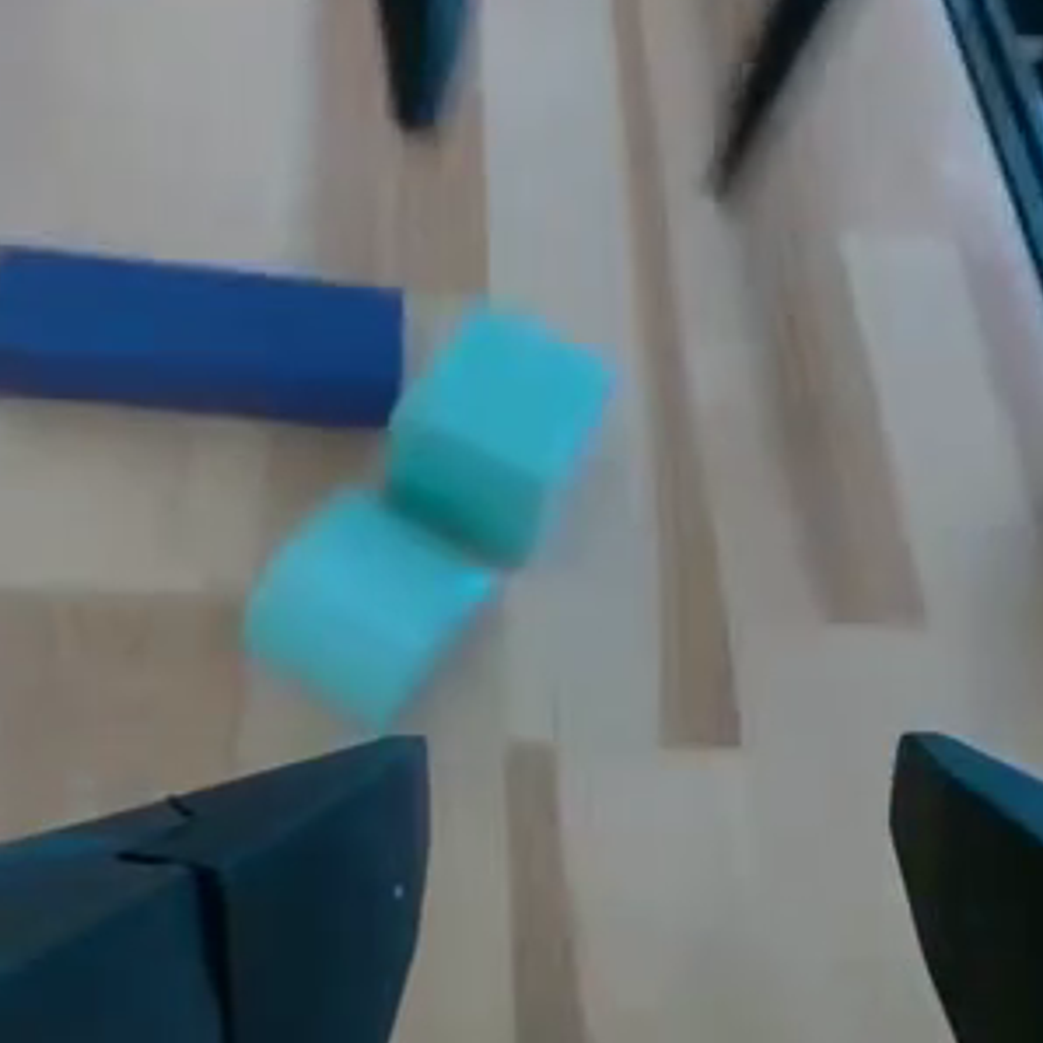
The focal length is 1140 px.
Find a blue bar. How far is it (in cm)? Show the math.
Pixel: (190, 330)
Edges: (182, 410), (195, 263)
Apparent span = √((195 - 182)² + (410 - 263)²) = 148 px
Actual span ≈ 2.9 cm
Distance = focal length · actual span / apparent span = 1140 · 2.9 / 148 = 22.3 cm
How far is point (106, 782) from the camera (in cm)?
18.4
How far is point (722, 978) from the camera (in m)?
0.190
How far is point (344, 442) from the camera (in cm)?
22.5
